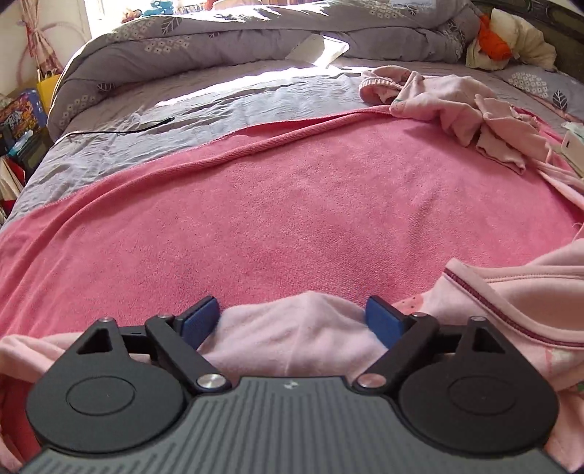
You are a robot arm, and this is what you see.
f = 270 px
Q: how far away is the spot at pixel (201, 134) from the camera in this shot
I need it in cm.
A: 35.3cm.
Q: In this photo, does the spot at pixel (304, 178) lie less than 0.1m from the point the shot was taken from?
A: No.
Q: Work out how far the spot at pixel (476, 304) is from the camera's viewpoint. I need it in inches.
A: 4.1in.
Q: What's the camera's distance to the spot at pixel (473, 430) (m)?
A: 0.036m.
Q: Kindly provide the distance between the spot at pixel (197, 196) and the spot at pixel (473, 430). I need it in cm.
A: 25.0cm.
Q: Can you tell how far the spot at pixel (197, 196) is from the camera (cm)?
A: 23.8cm.
